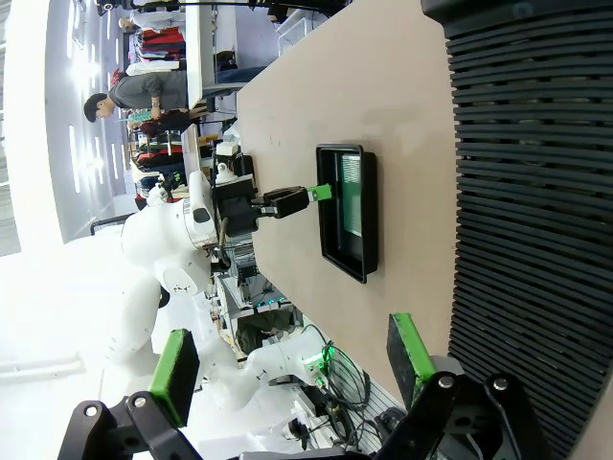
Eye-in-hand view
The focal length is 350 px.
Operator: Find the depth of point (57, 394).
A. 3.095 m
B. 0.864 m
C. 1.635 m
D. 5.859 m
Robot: A
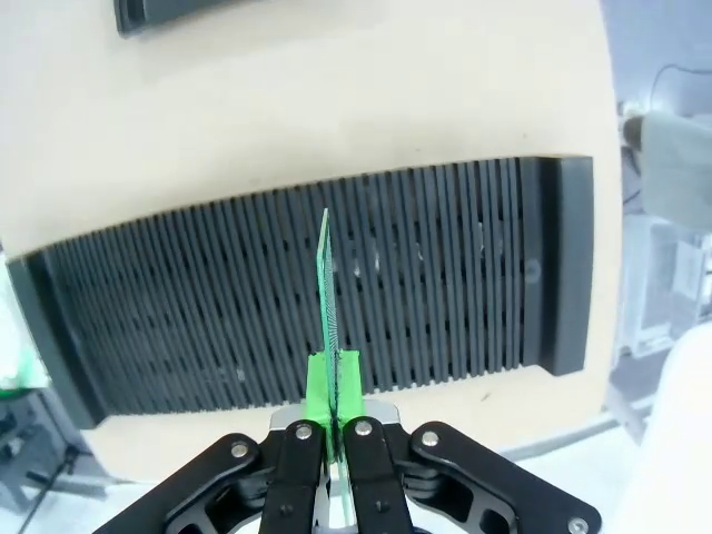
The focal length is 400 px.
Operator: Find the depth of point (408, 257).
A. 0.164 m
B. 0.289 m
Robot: B
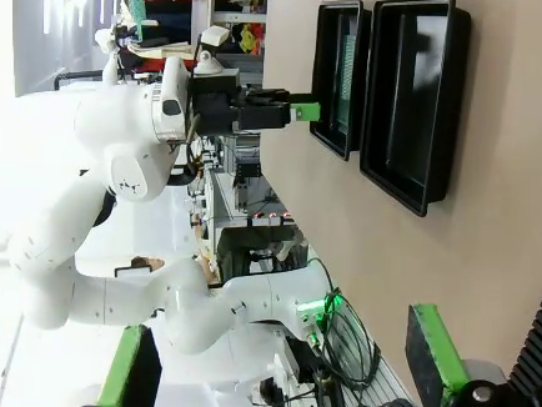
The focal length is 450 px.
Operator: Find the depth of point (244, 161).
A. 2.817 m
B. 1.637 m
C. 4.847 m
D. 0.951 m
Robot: A
